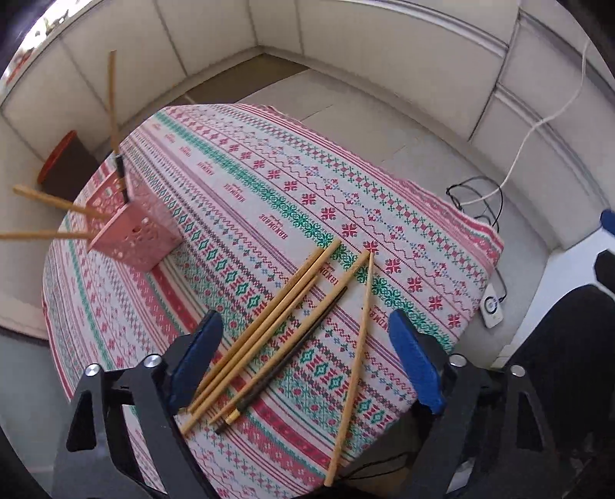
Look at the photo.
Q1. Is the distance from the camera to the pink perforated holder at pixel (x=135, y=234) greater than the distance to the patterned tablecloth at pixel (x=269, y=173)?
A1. no

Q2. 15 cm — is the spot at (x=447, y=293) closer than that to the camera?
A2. no

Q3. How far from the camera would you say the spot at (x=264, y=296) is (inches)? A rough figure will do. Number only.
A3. 9

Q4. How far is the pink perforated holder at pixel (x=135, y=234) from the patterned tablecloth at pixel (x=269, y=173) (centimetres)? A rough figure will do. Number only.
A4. 17

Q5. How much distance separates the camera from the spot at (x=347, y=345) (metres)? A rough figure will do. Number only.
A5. 0.20

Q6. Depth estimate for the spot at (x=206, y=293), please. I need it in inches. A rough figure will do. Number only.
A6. 9

